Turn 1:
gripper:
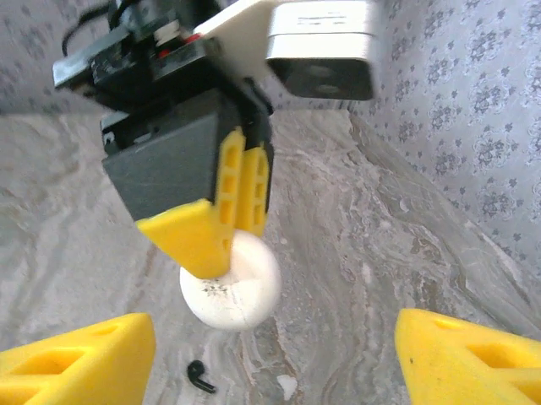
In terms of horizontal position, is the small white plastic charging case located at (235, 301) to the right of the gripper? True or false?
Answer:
False.
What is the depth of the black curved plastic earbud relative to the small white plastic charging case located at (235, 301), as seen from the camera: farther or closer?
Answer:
farther
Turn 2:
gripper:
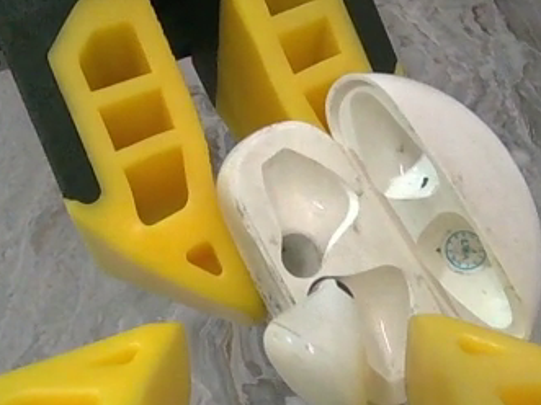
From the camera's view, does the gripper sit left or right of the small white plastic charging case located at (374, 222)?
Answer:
left
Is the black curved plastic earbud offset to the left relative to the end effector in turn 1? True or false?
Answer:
True.
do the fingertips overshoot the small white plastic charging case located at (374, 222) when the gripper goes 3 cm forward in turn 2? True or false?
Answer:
True.
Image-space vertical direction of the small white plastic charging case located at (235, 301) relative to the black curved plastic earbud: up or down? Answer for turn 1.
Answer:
up
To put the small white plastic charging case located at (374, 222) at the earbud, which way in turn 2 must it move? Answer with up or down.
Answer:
down
